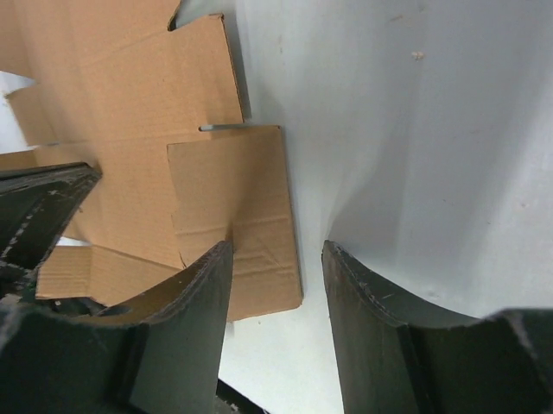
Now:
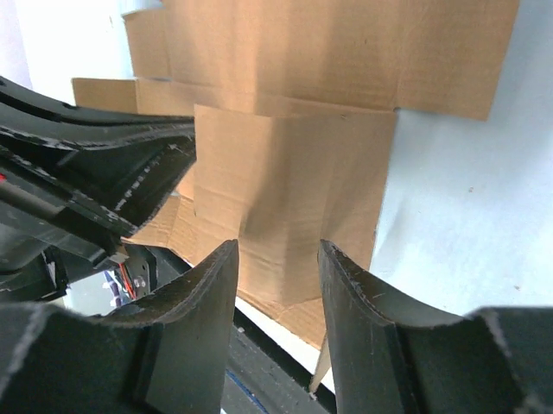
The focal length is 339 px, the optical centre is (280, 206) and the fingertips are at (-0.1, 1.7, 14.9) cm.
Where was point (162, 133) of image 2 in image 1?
[37, 181]
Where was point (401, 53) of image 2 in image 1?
[185, 83]
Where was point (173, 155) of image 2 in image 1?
[57, 200]
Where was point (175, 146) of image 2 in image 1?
[56, 191]
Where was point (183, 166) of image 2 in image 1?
[70, 208]
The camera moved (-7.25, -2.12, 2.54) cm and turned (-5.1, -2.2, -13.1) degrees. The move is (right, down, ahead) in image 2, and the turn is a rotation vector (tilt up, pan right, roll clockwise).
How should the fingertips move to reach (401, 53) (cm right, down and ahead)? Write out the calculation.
Same point in image 1: (185, 83)
Lens distortion: small
Without the rotation = (185, 83) rotated by (5.1, 2.2, 13.1) degrees = (230, 31)
Shift in x = 230 − 401 = -171 px
Pixels from centre = 230 − 280 = -50 px
Depth = (focal length × move right − pixels from centre × move ahead) ÷ shift = (339 × (-7.25) − (-50) × 2.54) ÷ (-171) = (-2457.75 − (-127)) ÷ (-171) = -2330.75 ÷ (-171) = 13.6 cm
Right of the camera = (x − centre x) × depth ÷ focal length = (401 − 280) × 13.6 ÷ 339 = 4.9 cm
Down from the camera = (y − centre y) × depth ÷ focal length = (53 − 206) × 13.6 ÷ 339 = -6.1 cm
Offset = (right, down, depth) − fingertips = (4.9, -6.1, 13.6) − (-0.1, 1.7, 14.9) = (5.0, -7.8, -1.3) cm
Between the fingers? no
